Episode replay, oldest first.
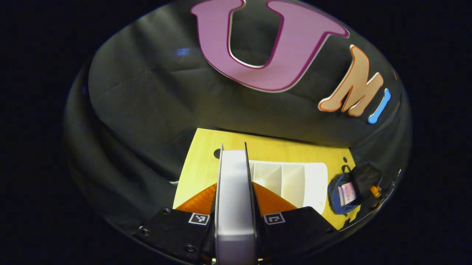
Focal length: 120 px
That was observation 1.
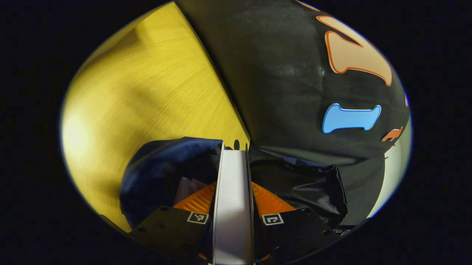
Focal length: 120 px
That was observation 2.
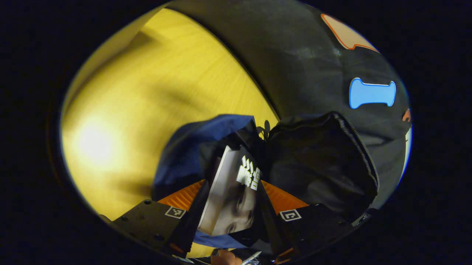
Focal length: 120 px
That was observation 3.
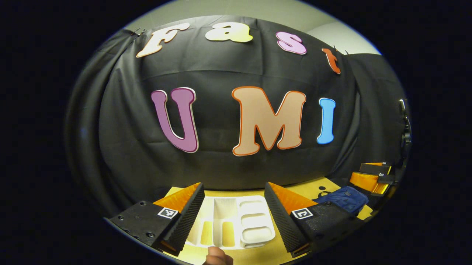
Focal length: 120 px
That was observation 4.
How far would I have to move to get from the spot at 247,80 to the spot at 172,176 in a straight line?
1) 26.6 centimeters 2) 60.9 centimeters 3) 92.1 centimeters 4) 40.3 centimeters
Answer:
2) 60.9 centimeters
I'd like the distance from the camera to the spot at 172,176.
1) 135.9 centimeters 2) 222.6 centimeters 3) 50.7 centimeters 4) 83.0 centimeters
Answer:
3) 50.7 centimeters
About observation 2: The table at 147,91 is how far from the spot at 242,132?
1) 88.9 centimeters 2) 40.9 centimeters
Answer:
2) 40.9 centimeters
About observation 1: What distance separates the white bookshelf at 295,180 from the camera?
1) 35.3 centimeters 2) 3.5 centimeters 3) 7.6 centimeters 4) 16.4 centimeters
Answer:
1) 35.3 centimeters
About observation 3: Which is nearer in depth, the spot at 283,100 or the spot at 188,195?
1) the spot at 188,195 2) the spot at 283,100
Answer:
1) the spot at 188,195
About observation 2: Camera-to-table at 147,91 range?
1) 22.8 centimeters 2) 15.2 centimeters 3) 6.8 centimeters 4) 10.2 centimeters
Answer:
2) 15.2 centimeters
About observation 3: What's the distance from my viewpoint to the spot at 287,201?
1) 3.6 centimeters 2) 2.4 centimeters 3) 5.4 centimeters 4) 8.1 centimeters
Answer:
4) 8.1 centimeters
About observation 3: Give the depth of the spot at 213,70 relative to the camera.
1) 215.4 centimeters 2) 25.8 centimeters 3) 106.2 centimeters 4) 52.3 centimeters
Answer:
2) 25.8 centimeters
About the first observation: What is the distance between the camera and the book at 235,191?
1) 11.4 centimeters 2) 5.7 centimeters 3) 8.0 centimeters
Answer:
1) 11.4 centimeters
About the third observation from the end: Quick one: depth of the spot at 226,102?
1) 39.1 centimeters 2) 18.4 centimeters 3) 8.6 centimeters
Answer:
1) 39.1 centimeters
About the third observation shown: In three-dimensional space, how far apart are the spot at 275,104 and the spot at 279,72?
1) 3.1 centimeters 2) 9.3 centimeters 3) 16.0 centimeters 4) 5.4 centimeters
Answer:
3) 16.0 centimeters
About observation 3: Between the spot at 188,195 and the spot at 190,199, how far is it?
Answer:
0.8 centimeters
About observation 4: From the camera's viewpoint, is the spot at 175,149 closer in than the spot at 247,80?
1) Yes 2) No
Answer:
2) No
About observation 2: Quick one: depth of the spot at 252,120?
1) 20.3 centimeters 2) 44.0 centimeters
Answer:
2) 44.0 centimeters
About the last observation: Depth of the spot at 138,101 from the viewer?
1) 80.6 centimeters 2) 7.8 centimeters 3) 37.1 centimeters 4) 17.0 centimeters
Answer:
3) 37.1 centimeters
